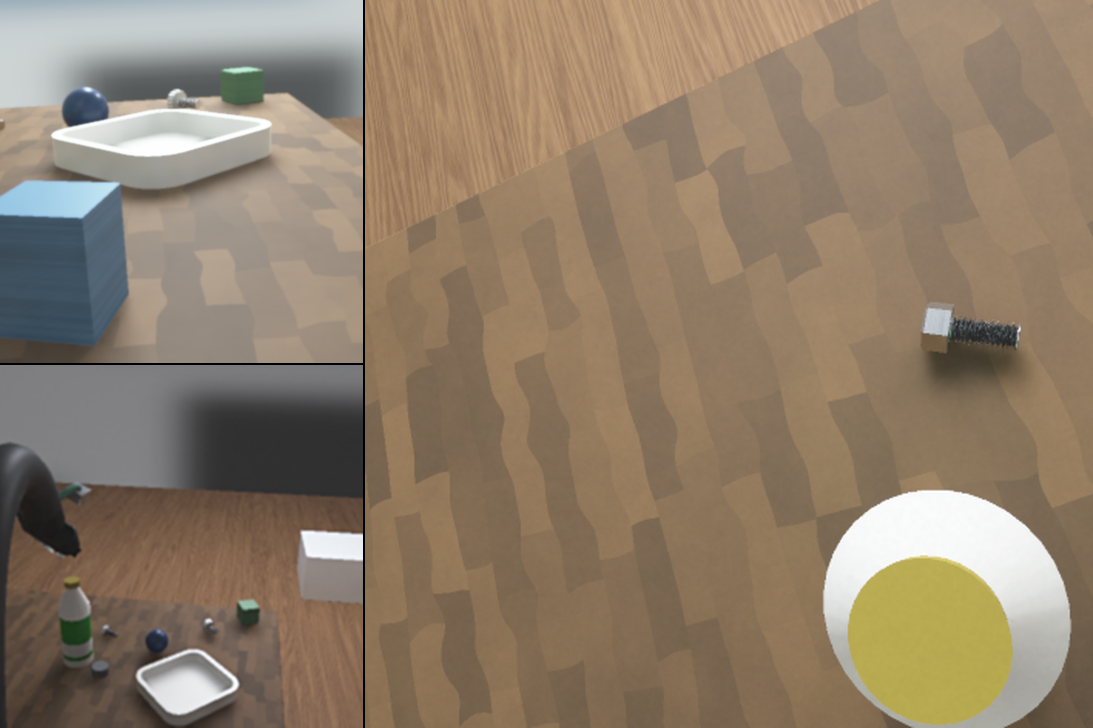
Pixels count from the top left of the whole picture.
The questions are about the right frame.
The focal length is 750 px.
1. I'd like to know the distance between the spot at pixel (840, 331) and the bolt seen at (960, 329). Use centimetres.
5.4 centimetres
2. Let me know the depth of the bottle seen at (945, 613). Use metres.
0.144 metres
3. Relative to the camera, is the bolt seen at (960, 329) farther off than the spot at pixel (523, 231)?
no
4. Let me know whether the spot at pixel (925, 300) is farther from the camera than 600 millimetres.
no
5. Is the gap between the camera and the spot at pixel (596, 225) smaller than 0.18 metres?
no
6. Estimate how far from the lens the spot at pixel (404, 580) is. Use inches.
15.6 inches
